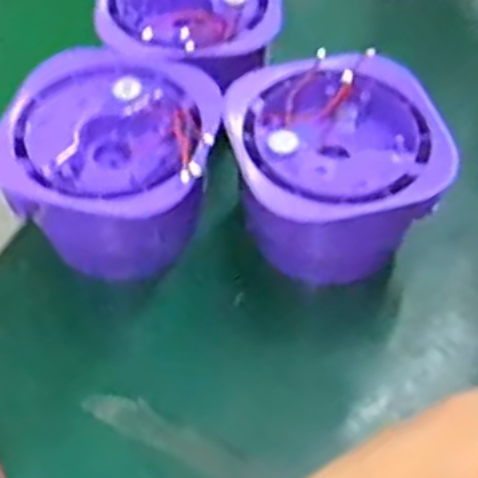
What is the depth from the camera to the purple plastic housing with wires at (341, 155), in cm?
58.4
